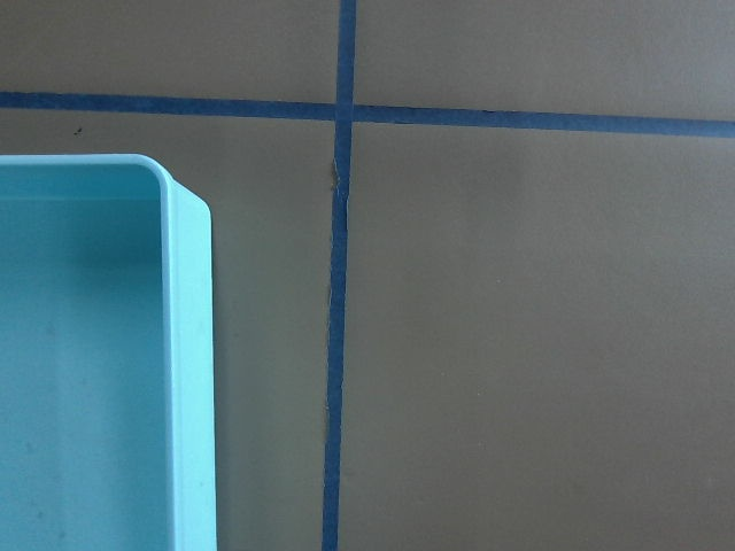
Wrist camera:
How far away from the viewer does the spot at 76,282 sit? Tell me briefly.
32.4 cm, roughly.
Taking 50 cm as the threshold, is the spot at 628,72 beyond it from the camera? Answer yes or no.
No.
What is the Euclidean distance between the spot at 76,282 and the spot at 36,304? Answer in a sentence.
They're about 2.8 cm apart.
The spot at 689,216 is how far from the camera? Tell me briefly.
About 33.7 cm.
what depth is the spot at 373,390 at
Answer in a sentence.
It's roughly 33.7 cm from the lens.
